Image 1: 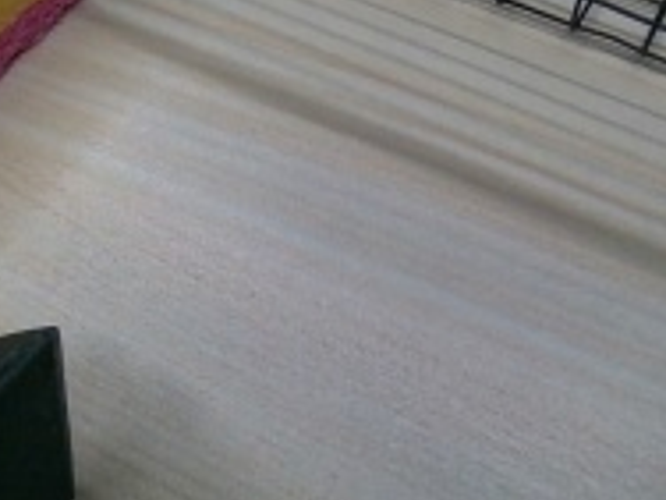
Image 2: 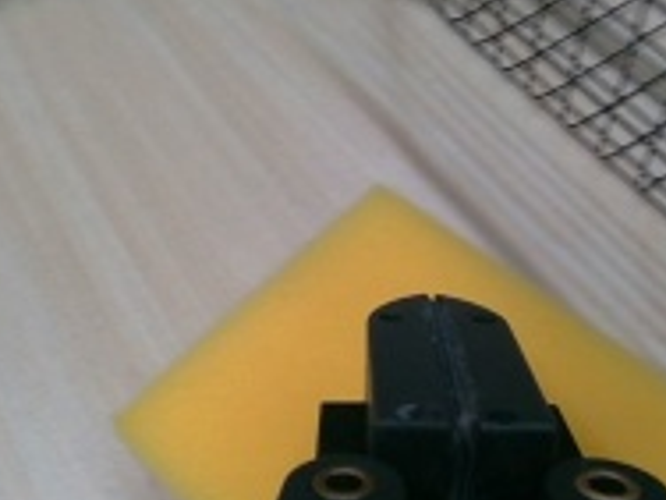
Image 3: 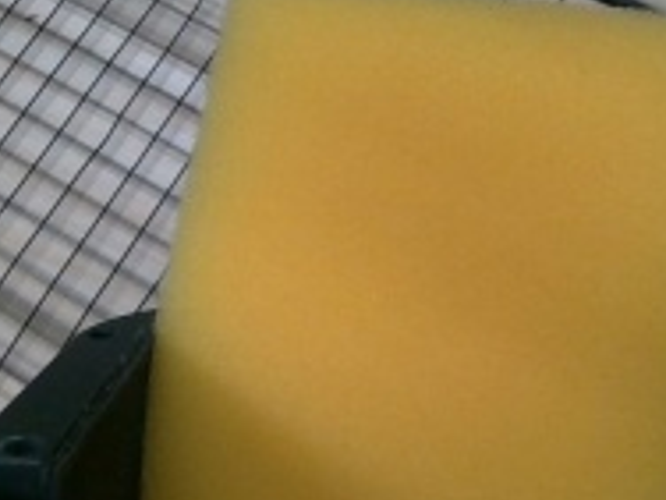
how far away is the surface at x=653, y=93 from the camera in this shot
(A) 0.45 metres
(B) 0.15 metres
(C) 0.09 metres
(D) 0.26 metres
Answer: C
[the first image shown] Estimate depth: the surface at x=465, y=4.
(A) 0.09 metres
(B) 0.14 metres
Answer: B
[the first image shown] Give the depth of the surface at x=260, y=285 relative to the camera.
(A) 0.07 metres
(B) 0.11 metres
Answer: B
